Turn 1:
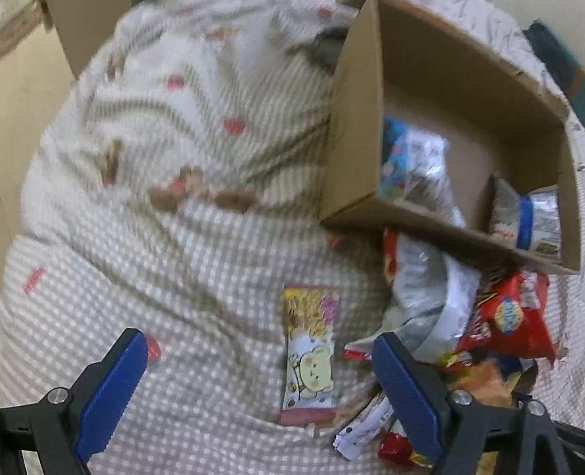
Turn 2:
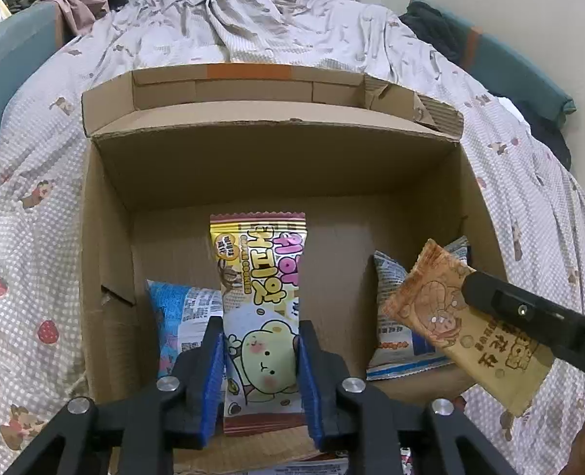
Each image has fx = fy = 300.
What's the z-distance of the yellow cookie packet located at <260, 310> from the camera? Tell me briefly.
4.1 inches from the camera.
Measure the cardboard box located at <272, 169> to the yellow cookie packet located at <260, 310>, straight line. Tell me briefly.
About 5.4 inches.
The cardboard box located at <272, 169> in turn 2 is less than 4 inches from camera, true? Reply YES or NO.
NO.
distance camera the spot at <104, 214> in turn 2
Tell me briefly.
Depth: 6.0 inches.
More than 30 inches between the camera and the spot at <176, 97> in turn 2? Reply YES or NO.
NO.
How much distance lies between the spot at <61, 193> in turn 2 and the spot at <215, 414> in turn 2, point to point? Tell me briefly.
Looks like 12.5 inches.
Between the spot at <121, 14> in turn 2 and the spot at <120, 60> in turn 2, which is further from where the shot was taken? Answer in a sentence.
It's the spot at <121, 14> in turn 2.
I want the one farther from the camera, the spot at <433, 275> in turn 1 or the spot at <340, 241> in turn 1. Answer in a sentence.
It would be the spot at <340, 241> in turn 1.
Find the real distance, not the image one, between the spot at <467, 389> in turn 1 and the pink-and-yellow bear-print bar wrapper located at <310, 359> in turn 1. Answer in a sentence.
I'd say 4.4 inches.
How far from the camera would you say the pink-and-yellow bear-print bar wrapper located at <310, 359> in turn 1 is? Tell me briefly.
Roughly 7.1 inches.
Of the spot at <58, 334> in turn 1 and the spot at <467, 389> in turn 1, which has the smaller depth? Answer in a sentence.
The spot at <58, 334> in turn 1 is nearer.
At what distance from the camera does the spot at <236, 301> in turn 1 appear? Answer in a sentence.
The camera is 7.3 inches from the spot at <236, 301> in turn 1.
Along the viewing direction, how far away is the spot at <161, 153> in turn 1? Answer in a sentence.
The spot at <161, 153> in turn 1 sits about 8.4 inches away.
